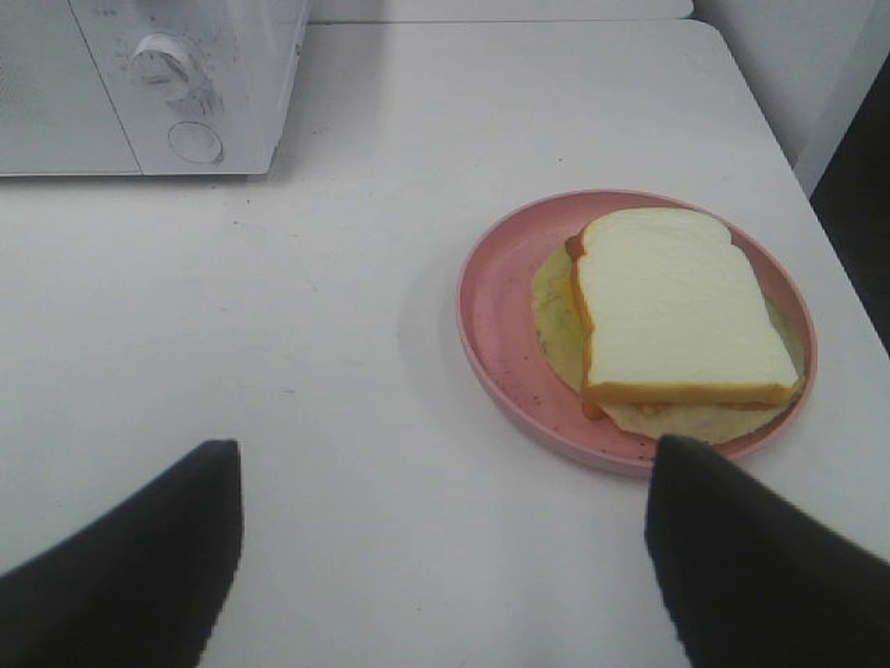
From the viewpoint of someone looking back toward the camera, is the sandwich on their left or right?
left
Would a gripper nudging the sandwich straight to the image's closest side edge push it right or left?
right
